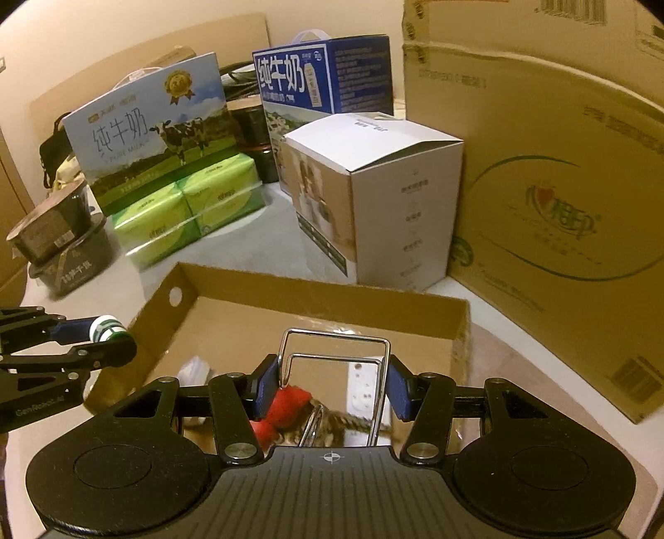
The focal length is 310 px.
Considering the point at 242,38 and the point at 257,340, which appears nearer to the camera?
the point at 257,340

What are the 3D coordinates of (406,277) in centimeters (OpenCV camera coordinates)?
(7.9, -0.9, 32.2)

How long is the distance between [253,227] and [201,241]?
9.2 cm

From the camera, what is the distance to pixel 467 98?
0.717ft

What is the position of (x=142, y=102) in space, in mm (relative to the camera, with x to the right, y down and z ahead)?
(-290, -282, 347)

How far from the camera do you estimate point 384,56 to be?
28.4cm

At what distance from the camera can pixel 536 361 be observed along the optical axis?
268mm

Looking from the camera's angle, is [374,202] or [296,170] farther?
[296,170]

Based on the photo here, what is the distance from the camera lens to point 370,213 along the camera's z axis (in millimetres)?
242

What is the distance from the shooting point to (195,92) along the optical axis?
0.39 m

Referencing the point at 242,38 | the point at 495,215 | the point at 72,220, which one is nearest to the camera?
the point at 495,215

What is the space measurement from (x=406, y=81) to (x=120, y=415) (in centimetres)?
34.5

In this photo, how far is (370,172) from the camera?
0.710 feet

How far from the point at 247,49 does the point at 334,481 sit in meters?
1.83

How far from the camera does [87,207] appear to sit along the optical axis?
1.405ft

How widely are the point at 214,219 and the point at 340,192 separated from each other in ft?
1.07

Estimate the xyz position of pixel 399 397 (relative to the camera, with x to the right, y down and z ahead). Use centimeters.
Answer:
(2.4, 3.9, 10.2)

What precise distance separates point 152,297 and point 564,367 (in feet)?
1.51

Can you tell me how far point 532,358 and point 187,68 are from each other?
23.94 inches

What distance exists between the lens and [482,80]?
0.20 meters

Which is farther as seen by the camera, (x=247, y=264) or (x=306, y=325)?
(x=247, y=264)

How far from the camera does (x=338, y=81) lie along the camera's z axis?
27.9 cm

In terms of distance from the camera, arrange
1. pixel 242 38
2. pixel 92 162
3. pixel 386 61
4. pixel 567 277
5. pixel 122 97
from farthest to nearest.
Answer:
pixel 242 38 → pixel 92 162 → pixel 122 97 → pixel 386 61 → pixel 567 277
